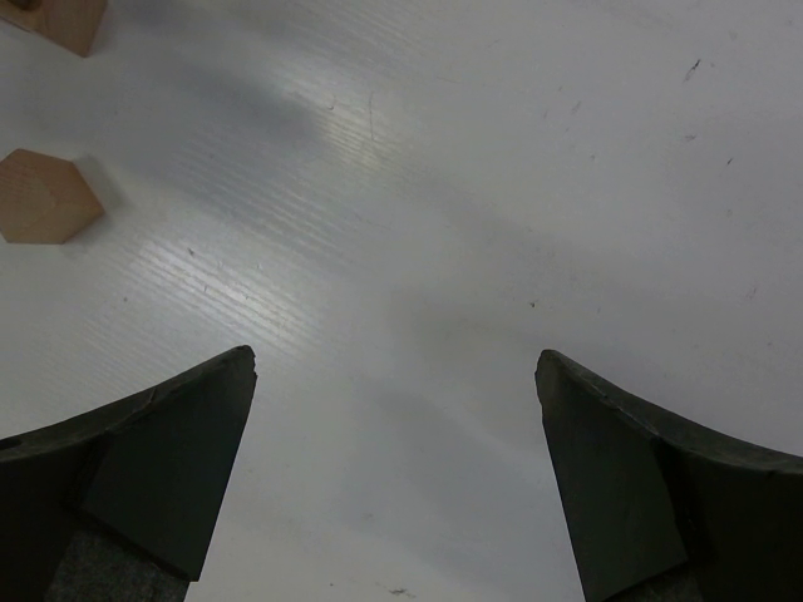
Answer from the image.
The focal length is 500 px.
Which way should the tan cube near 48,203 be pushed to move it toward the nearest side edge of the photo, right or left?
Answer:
Left.
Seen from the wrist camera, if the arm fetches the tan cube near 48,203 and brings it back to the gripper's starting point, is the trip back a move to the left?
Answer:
No.
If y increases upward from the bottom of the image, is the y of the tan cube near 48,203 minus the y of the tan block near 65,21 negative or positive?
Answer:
Negative.
